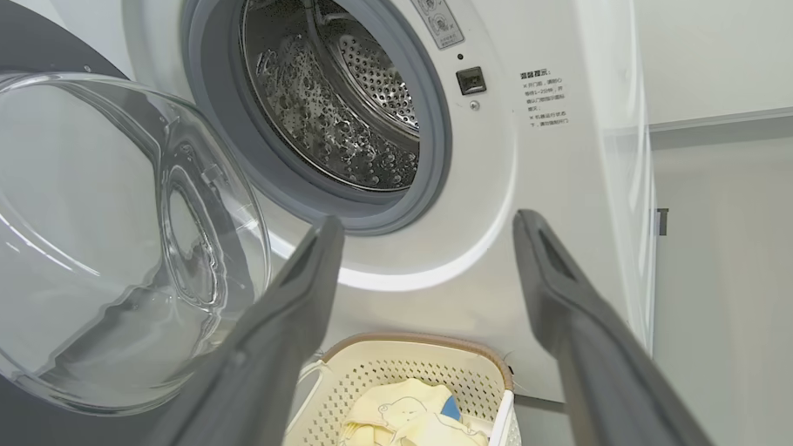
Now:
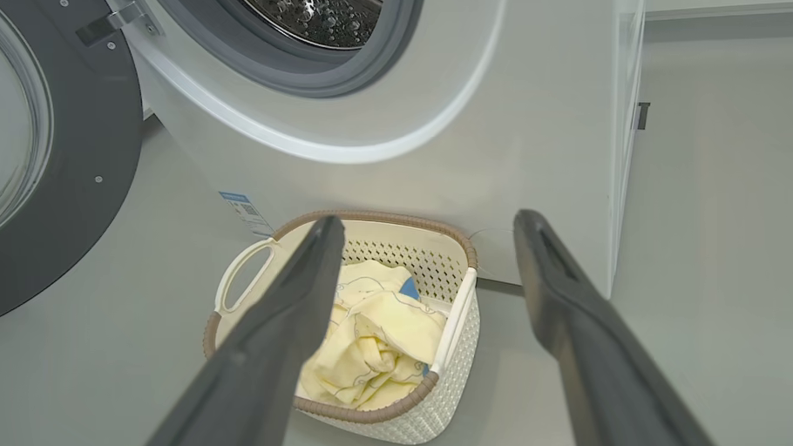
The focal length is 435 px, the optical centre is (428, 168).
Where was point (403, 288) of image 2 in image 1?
[445, 409]
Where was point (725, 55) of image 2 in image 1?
[733, 157]
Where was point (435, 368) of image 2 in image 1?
out of view
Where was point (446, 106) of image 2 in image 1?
[474, 244]
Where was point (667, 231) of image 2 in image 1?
[695, 340]
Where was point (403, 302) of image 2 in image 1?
[445, 424]
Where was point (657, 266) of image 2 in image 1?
[689, 378]
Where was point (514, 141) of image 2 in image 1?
hidden
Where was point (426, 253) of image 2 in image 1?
[465, 372]
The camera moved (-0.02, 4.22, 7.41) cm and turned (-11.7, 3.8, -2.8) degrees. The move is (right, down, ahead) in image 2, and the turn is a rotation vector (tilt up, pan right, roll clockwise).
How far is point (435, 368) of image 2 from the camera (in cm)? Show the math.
Match in image 1: out of view, so can't triangulate
Depth by eye ≈ 35.5 cm
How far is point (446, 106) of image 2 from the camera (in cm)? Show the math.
Match in image 1: (474, 244)
Lens distortion: small
Without the rotation = (474, 244) rotated by (11.7, -3.8, 2.8) degrees = (443, 156)
Disparity in y = 156 - 106 = 50 px
Pixels from centre = 156 - 168 = -12 px
Depth = (focal length · move down - pixels from centre · move ahead) / disparity = (435 · 4.22 - (-12) · 7.41) / 50 = (1835.7 - (-88.92)) / 50 = 1924.62 / 50 = 38.5 cm
